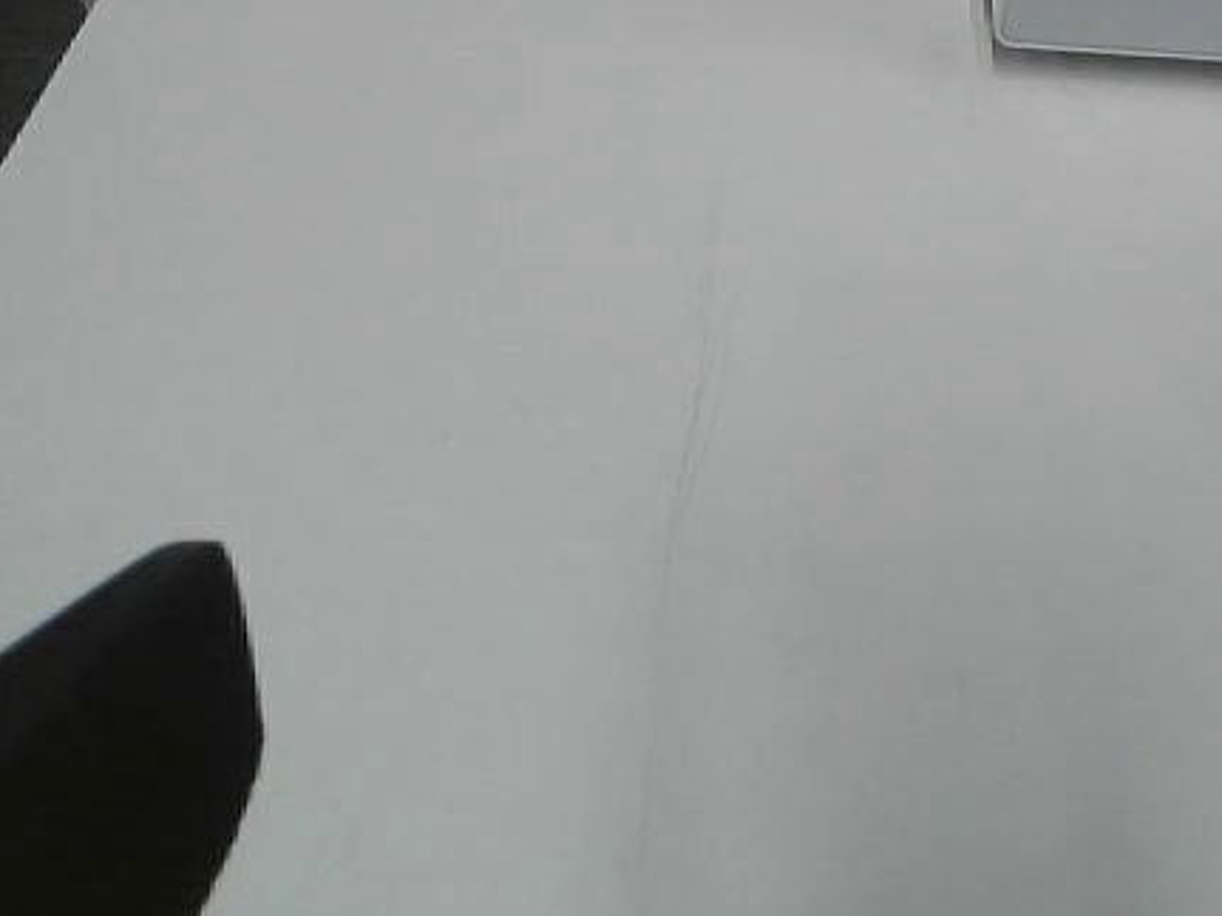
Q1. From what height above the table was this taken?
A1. 14.2 inches

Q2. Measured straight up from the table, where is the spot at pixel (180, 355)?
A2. 0.0 inches

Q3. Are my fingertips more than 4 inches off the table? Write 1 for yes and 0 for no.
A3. 1

